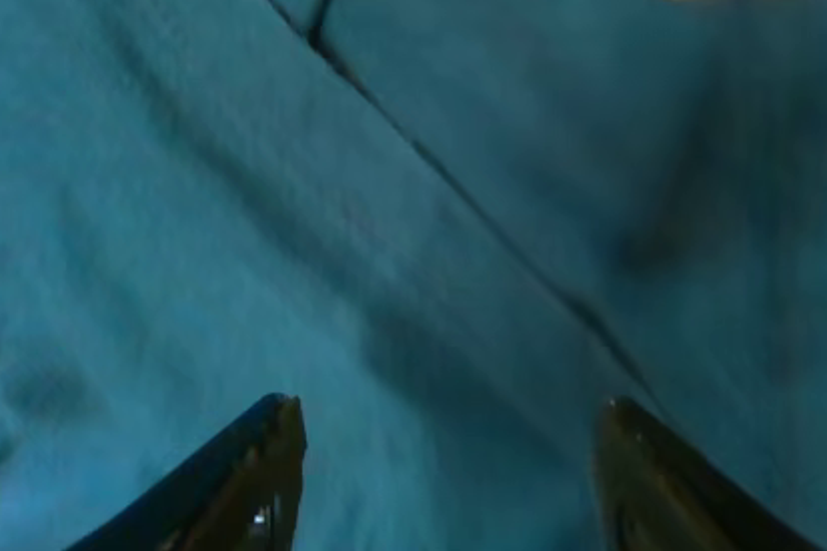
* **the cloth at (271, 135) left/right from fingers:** Left by 39 millimetres
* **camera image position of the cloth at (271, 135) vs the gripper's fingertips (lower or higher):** Higher
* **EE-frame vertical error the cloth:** Up by 23 millimetres
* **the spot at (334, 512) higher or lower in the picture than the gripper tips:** Lower
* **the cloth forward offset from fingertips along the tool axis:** 63 millimetres
